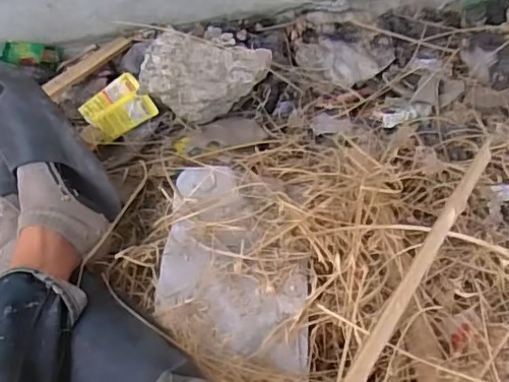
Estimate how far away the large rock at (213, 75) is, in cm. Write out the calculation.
Endpoints: (146, 50), (266, 75)
True size ≈ 23.1 cm
Size in pixels = √((266 − 146)² + (75 − 50)²) = 123 px
Focal length ≈ 570 px
Distance from the camera = focal length × true size / size in pixels = 570 × 23.1 / 123 = 107.0 cm
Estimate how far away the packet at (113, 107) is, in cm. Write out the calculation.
Endpoints: (86, 122), (138, 82)
True size ≈ 12.5 cm
Size in pixels = √((138 − 86)² + (122 − 82)²) = 66 px
Distance from the camera = focal length × true size / size in pixels = 570 × 12.5 / 66 = 108.0 cm
